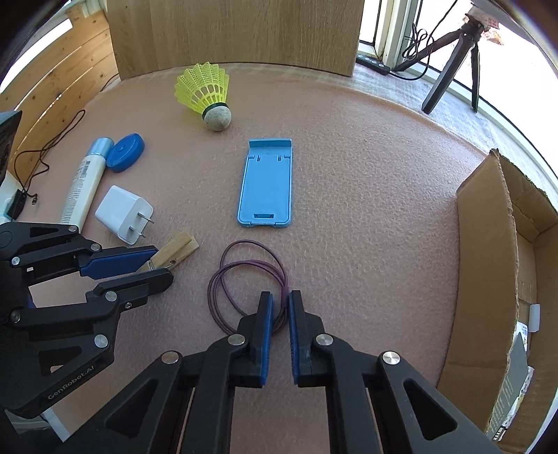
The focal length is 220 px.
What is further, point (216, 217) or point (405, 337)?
point (216, 217)

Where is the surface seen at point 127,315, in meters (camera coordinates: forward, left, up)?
(0.125, 0.115, -0.055)

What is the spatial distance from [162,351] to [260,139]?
17.8 centimetres

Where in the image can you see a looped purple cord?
(243, 279)

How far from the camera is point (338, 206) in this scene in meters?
0.148

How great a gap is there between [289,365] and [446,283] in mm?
125

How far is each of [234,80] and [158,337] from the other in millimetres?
307

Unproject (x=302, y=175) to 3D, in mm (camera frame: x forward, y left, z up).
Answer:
(159, -17, 51)

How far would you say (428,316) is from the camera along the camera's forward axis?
0.380ft

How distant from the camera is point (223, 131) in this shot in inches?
7.23

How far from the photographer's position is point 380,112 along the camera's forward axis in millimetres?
190

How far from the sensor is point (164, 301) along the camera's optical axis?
0.129 m

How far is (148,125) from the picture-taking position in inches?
8.05

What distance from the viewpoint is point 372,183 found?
154mm

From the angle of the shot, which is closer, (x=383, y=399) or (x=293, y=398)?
(x=383, y=399)

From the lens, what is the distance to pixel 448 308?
11.6cm

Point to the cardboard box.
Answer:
(488,262)

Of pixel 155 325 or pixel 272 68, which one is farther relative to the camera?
pixel 272 68

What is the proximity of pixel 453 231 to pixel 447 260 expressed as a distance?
0.029m
